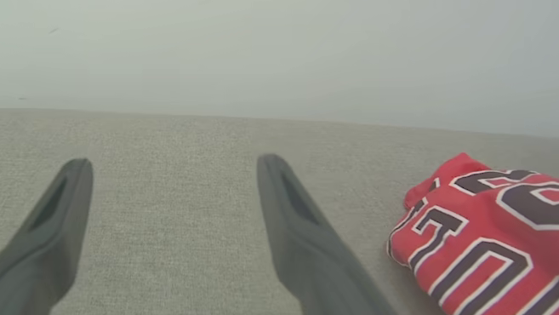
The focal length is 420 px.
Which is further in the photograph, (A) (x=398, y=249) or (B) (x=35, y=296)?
(A) (x=398, y=249)

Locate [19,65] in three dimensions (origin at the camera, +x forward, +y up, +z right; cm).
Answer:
(54.4, 13.4, -37.4)

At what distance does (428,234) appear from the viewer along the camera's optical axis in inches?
10.39

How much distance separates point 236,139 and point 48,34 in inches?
13.11

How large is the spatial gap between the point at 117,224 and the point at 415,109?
0.529 metres

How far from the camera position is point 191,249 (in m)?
0.276

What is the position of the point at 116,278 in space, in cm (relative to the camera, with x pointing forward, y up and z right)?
(24.5, -7.5, -9.9)

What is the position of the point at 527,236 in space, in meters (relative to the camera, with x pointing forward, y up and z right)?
(0.230, -0.038, 0.119)

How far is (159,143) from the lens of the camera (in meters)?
0.386

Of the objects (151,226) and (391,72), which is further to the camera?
(391,72)

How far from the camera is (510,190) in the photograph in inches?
9.98

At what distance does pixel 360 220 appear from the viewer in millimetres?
332

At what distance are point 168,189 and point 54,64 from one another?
362mm

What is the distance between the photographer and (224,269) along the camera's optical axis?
268 millimetres

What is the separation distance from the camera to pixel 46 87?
0.568 m

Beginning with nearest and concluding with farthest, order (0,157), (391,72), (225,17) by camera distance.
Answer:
1. (0,157)
2. (225,17)
3. (391,72)

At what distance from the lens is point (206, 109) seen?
0.629 meters

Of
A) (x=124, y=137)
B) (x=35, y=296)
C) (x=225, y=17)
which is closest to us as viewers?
(x=35, y=296)

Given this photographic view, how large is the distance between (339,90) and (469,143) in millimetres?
212

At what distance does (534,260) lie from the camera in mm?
226

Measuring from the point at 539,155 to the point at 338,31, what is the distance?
0.906 feet

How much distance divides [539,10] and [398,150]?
366mm

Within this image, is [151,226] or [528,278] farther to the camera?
[151,226]
